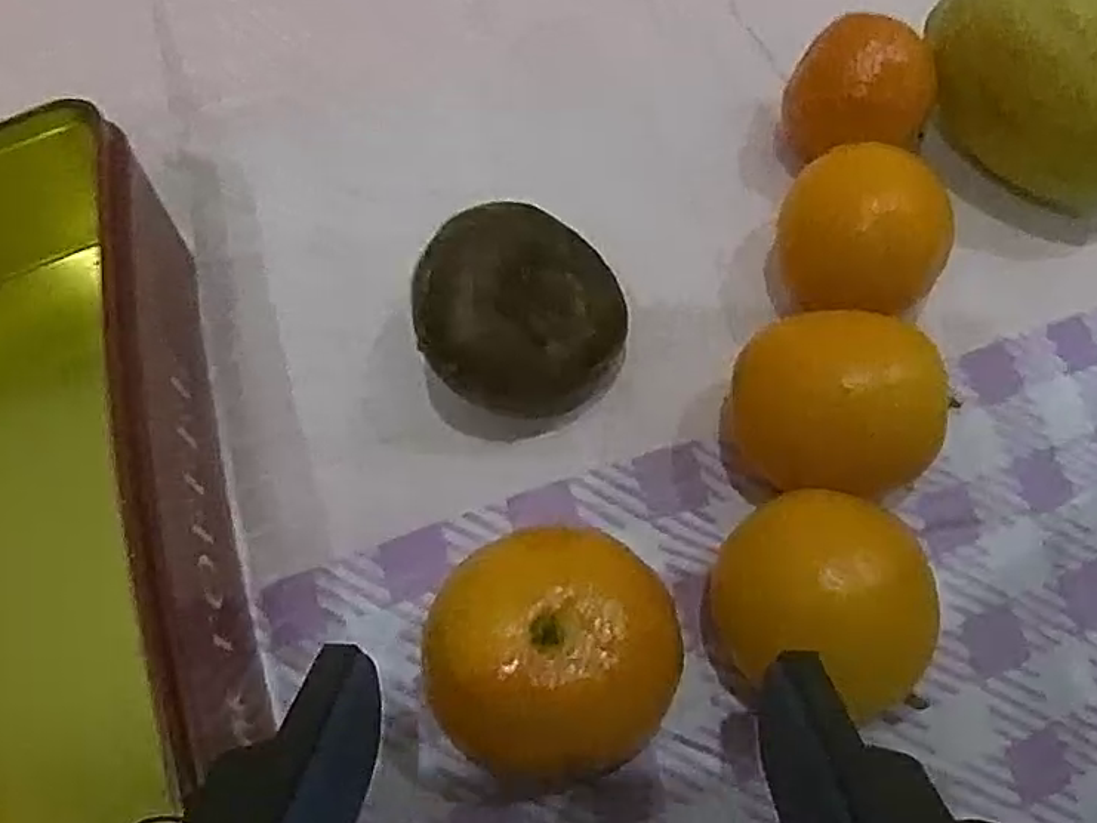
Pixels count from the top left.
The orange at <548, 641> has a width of 4 cm.
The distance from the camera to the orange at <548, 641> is 13 cm.
